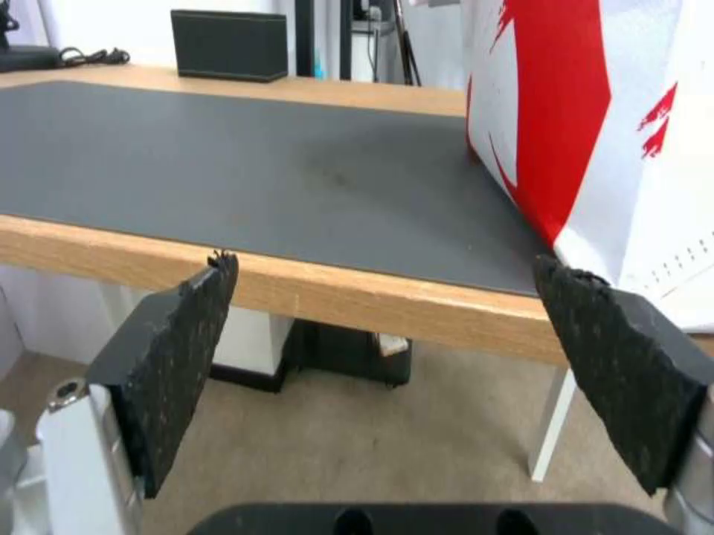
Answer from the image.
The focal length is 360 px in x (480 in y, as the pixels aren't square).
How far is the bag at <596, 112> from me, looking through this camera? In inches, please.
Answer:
6.9 inches
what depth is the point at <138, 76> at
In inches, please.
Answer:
29.4 inches
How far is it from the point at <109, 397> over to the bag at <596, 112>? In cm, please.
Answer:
21.0 centimeters
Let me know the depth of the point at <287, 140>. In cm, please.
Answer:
43.9 centimeters
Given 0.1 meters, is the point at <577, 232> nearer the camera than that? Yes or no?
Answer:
No
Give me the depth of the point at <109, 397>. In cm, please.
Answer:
7.2 centimeters
